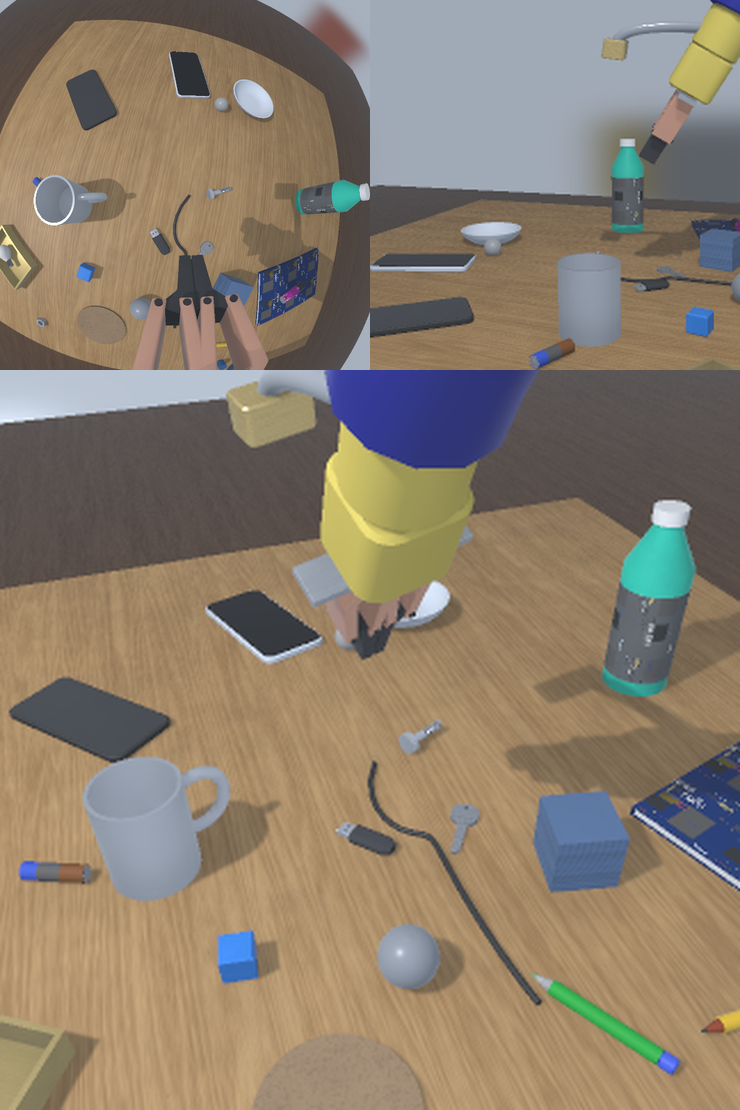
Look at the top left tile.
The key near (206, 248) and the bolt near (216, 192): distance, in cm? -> 10.2 centimetres.
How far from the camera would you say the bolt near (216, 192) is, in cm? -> 31.1 centimetres.
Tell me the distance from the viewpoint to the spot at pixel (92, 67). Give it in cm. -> 31.6 centimetres.
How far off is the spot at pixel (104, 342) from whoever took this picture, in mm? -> 225 millimetres.
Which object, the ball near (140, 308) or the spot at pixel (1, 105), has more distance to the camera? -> The spot at pixel (1, 105).
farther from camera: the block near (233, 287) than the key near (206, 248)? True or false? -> False.
